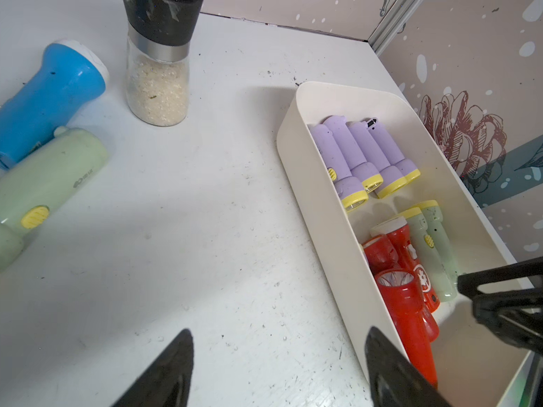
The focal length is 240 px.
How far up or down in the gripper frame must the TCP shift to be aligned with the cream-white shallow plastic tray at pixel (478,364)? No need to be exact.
down: 183 mm
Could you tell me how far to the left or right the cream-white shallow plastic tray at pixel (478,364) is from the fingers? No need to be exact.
right: 226 mm
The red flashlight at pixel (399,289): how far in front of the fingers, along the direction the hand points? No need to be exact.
about 114 mm
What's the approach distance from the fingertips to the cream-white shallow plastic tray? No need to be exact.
about 97 mm
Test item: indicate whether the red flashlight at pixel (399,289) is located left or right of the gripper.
right
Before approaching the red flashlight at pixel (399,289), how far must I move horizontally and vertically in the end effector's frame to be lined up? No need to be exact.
right: 123 mm; down: 92 mm
